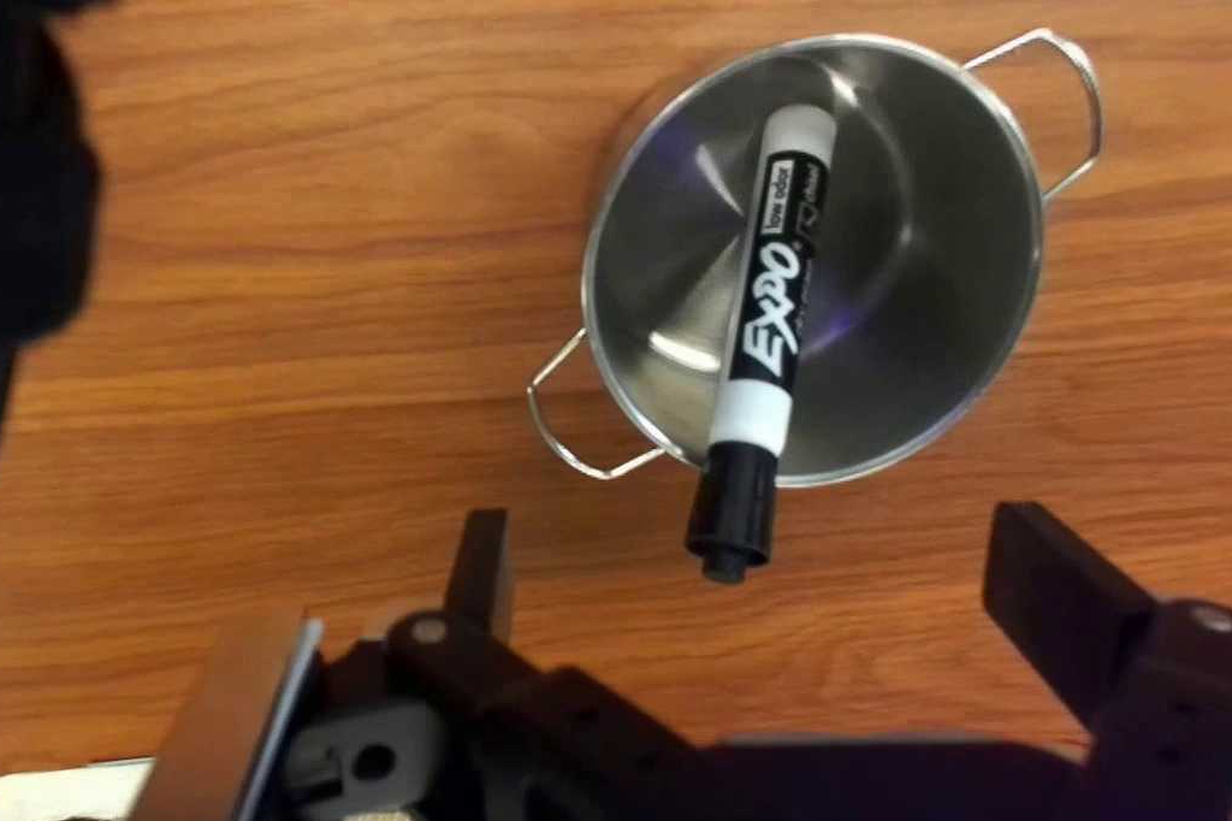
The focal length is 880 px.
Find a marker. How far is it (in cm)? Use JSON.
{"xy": [774, 295], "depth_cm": 20.8}
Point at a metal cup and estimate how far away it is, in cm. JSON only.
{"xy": [911, 324], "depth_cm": 22.8}
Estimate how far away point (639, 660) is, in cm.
31.9
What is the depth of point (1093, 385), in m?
0.281
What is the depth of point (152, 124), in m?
0.242
